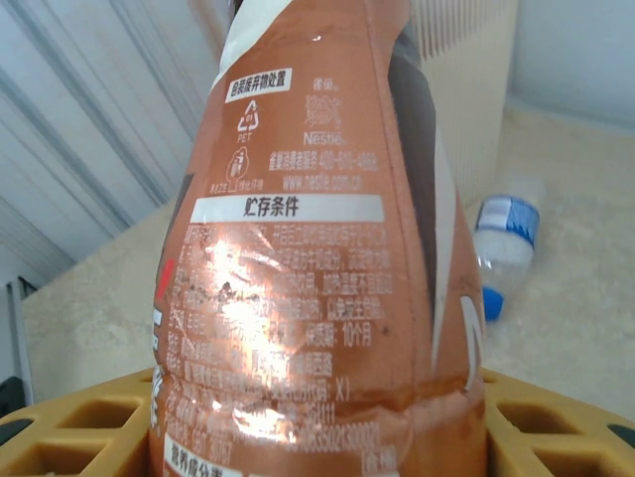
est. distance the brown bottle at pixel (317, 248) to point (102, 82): 25.9 inches.
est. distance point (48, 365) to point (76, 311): 3.0 inches.
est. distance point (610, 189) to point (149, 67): 25.2 inches.
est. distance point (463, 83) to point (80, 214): 24.0 inches.
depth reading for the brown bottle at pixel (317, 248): 2.1 inches.
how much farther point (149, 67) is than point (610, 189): 7.8 inches.
